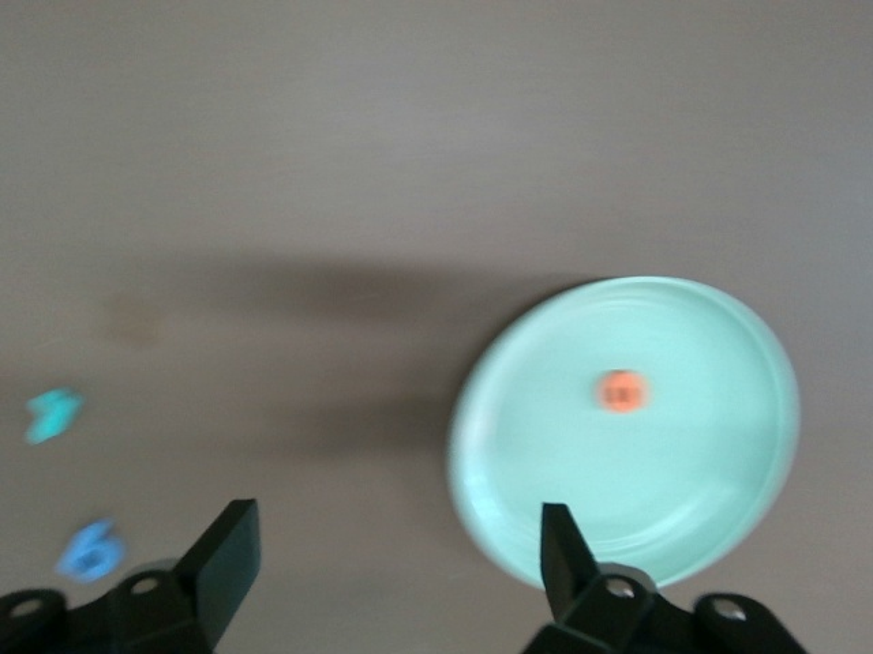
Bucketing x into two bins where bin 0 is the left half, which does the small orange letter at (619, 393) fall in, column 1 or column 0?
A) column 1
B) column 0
A) column 1

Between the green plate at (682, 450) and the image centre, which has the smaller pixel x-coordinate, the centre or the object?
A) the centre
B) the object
A) the centre

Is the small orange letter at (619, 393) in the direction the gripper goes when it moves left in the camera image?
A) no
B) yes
A) no

